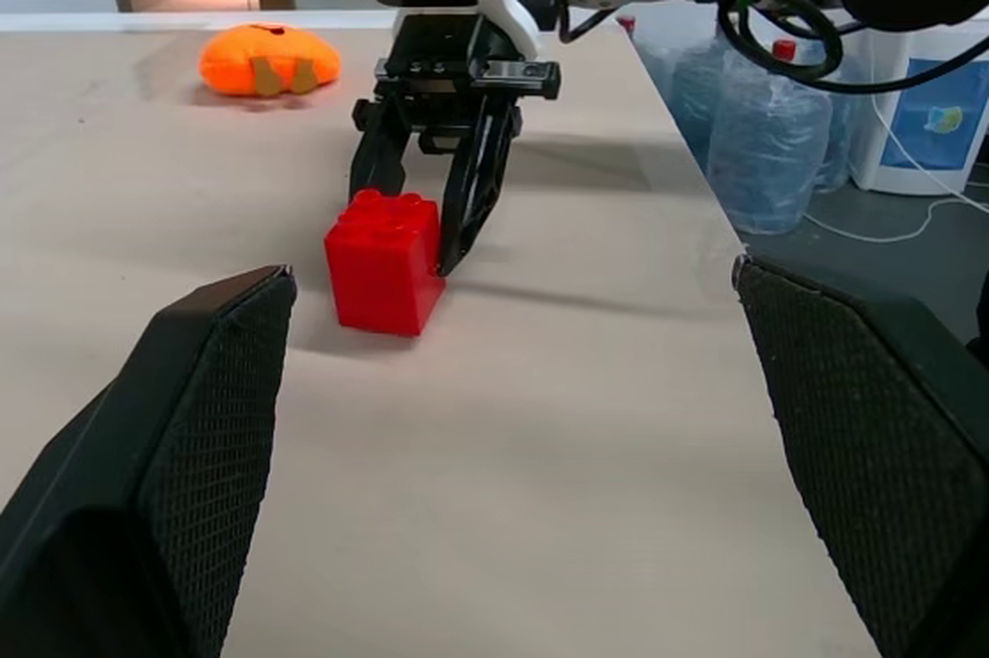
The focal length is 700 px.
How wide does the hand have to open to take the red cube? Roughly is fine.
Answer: 38 mm
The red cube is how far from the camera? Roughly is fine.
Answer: 233 mm
